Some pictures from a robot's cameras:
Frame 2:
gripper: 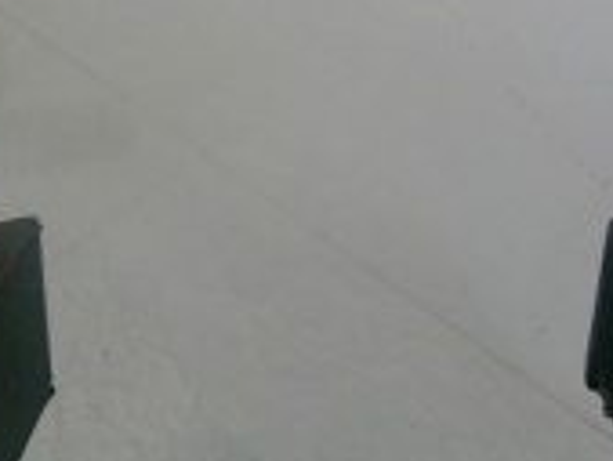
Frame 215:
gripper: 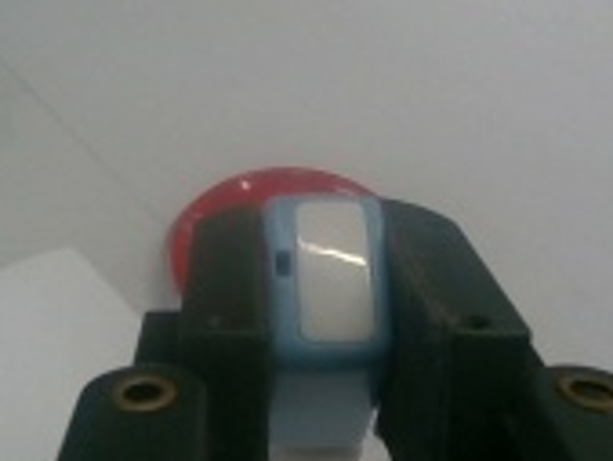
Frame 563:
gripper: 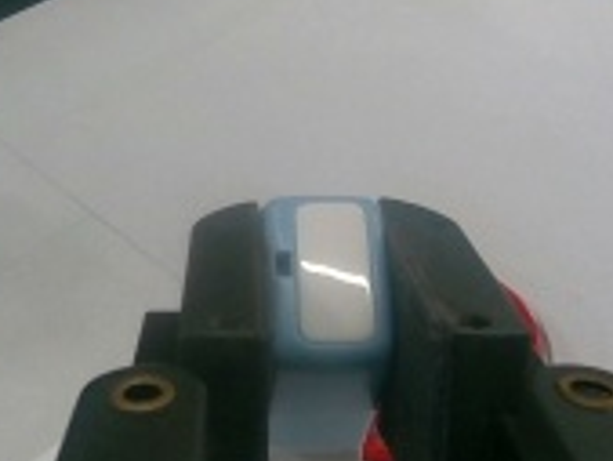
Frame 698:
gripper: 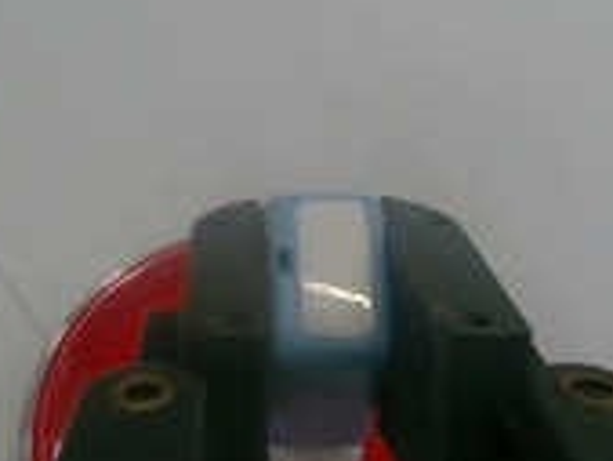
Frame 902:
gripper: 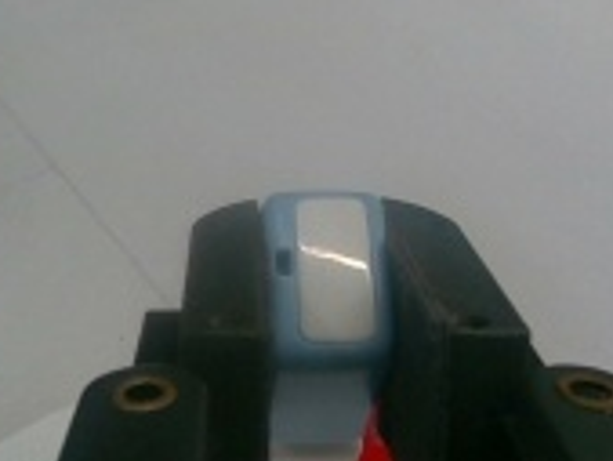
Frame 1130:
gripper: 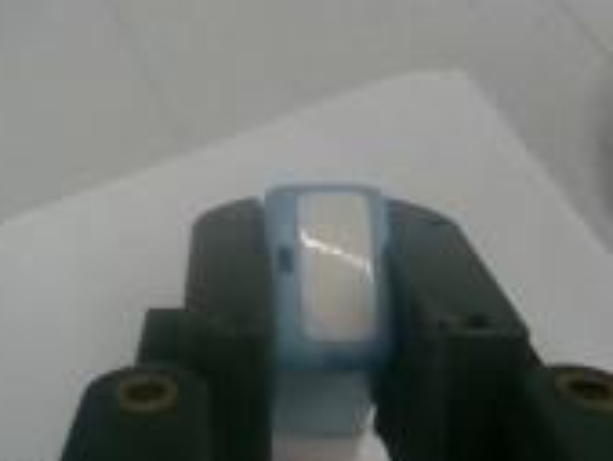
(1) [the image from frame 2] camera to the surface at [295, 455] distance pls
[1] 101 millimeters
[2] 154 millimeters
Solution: 2
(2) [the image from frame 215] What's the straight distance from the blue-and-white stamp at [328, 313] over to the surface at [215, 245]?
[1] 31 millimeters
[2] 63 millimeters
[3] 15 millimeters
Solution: 3
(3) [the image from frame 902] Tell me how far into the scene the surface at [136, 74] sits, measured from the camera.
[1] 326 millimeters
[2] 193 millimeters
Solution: 1
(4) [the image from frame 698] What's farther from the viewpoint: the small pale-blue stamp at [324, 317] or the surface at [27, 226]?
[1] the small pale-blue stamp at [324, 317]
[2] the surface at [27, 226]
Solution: 2
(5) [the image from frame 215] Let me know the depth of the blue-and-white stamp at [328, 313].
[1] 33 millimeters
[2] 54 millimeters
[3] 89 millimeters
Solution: 3
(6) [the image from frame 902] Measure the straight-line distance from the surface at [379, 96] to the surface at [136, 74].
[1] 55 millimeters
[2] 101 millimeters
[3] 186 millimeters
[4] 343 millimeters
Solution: 2
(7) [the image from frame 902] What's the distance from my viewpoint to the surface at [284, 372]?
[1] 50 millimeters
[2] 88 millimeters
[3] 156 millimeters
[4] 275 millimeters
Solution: 2
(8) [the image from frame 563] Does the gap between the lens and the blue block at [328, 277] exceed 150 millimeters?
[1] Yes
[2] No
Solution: 2
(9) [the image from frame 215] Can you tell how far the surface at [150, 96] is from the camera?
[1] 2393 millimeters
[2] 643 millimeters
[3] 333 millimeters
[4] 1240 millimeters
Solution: 3
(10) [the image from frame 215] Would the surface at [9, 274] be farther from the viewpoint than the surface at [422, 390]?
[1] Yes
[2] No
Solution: 1
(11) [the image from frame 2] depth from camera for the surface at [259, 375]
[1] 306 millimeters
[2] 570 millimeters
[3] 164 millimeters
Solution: 3
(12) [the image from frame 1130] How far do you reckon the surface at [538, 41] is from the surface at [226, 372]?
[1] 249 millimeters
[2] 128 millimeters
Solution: 2
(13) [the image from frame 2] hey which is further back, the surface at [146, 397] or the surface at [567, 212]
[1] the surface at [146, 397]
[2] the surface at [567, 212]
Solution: 2
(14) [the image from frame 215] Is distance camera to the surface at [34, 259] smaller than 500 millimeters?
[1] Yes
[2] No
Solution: 1
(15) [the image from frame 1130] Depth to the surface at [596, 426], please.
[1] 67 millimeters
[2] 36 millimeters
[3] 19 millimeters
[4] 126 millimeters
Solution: 1
